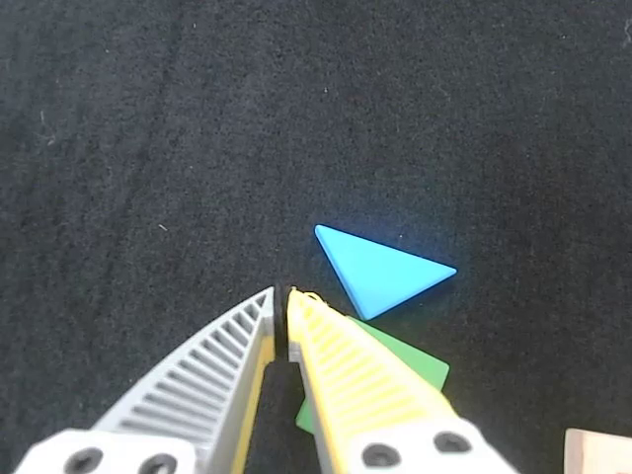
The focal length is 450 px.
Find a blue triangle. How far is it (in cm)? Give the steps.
Pixel: (380, 276)
Opposite edges: (362, 319), (386, 246)
Size in the image = sqrt((386 - 362)^2 + (319 - 246)^2) = 77 px
Actual size: about 2.5 cm
Distance = focal length * actual size / size in the image = 450 * 2.5 / 77 = 14.6 cm
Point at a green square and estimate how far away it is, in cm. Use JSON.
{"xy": [429, 367], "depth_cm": 13.5}
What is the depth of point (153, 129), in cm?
15.7
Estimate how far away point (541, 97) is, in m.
0.17
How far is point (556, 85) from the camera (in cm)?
16.7
